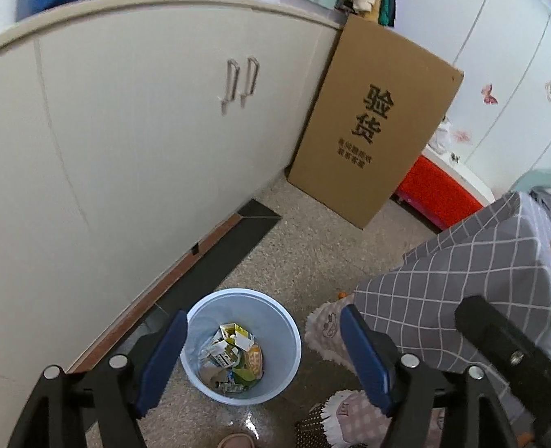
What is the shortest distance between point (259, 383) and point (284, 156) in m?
0.84

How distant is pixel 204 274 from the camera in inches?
31.43

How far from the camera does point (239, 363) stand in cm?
59.5

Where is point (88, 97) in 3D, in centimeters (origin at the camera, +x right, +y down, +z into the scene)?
(-22.5, -16.4, 21.6)

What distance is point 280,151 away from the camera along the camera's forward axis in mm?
947

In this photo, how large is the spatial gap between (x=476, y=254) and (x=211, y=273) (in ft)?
2.46

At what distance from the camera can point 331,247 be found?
1.01m

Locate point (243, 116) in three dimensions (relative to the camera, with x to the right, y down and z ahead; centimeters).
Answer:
(-7.6, -26.8, 58.2)

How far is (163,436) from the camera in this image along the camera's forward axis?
443 mm

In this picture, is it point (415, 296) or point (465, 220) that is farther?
point (465, 220)

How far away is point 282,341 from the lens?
0.54 meters

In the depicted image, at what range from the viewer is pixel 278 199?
110.6cm

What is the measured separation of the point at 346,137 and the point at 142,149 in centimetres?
77.2

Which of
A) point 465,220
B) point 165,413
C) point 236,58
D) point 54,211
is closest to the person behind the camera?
point 54,211

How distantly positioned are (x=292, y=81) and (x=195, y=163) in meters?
0.40

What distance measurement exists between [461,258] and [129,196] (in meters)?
0.53

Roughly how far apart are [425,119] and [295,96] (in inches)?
18.06

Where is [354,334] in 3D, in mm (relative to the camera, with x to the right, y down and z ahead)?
(33, 44, 91)

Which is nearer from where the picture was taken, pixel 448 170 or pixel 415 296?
pixel 415 296

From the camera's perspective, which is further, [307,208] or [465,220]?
[307,208]

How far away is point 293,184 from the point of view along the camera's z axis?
1.19 m

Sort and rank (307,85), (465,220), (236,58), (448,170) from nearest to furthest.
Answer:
(465,220) → (236,58) → (307,85) → (448,170)

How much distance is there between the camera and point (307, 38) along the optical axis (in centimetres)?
57.1
